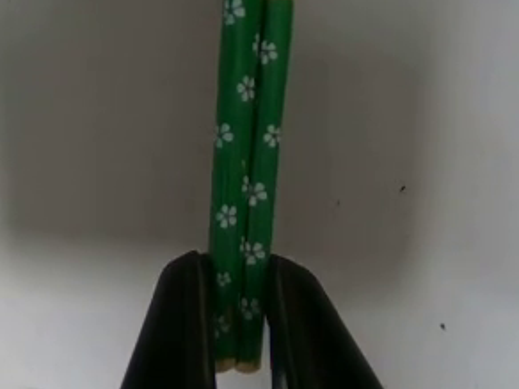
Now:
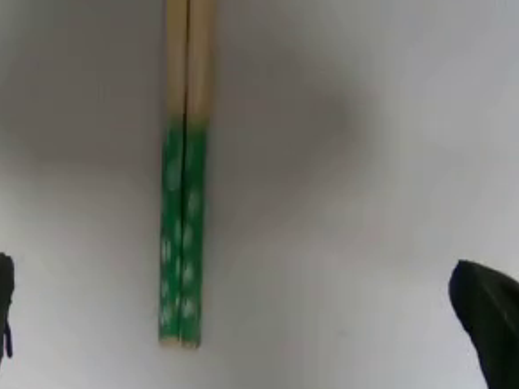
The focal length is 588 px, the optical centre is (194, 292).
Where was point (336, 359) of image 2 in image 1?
[431, 350]
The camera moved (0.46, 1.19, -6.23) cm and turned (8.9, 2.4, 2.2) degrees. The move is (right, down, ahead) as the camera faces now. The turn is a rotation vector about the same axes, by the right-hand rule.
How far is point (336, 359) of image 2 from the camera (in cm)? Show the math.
Match in image 1: (431, 350)
Lens distortion: small
With the camera's turn undone = (431, 350) rotated by (-8.9, -2.4, -2.2) degrees = (412, 434)
Disparity in x = 412 - 336 = 76 px
Pixels from centre = 412 - 194 = 218 px
Depth = (focal length · move right - pixels from centre · move ahead) / disparity = (588 · 0.46 - 218 · (-6.23)) / 76 = (270.48 - (-1358.14)) / 76 = 1628.62 / 76 = 21.4 cm
